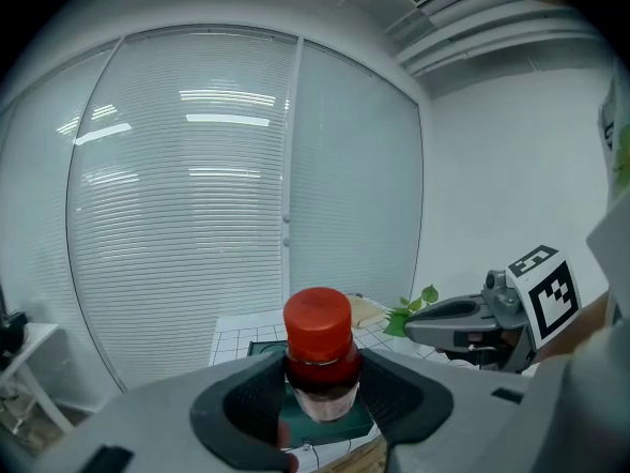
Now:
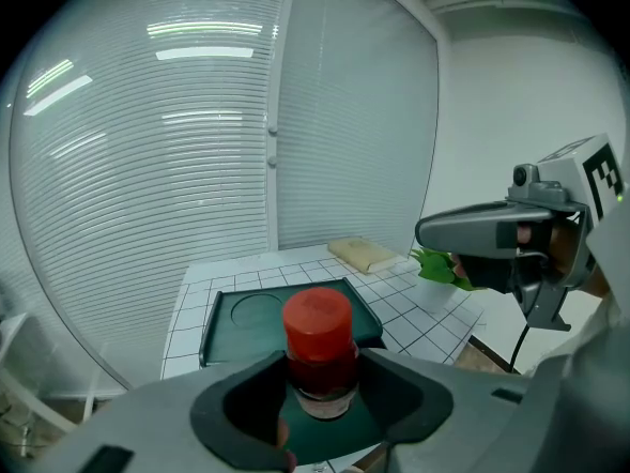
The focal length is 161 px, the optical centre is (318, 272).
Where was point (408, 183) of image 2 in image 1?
[399, 243]
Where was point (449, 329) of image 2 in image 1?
hidden
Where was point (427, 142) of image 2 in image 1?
[414, 204]
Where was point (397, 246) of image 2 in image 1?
[395, 298]
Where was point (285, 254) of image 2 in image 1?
hidden
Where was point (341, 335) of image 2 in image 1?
on the gripper
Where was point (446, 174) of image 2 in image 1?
[434, 230]
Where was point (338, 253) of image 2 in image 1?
hidden
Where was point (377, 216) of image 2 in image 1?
[372, 275]
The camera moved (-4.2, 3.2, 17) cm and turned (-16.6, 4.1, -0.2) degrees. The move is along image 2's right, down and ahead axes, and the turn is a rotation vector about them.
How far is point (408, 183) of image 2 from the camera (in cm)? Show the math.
In image 1: (399, 243)
Lens distortion: too large to triangulate
Estimated depth ~ 83.5 cm
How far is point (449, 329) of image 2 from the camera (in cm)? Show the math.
In image 1: hidden, so can't triangulate
Estimated depth ~ 30.3 cm
